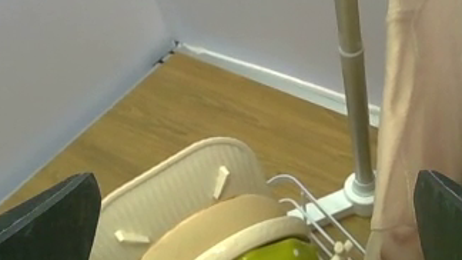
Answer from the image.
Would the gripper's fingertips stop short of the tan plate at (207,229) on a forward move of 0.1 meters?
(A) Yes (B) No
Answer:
A
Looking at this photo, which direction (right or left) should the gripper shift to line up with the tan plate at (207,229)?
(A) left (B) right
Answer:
A
